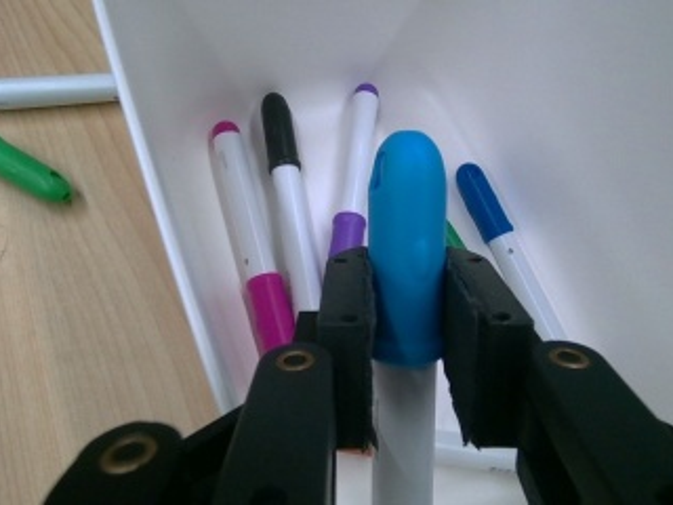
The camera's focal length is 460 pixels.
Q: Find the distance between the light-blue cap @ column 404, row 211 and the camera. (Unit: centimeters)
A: 9.4
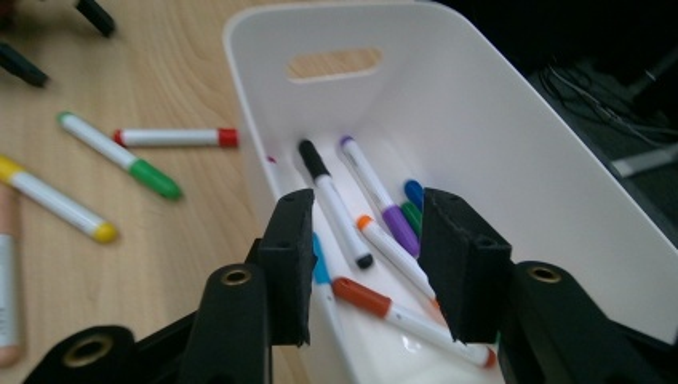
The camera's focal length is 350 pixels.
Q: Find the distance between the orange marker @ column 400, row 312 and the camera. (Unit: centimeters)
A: 27.2
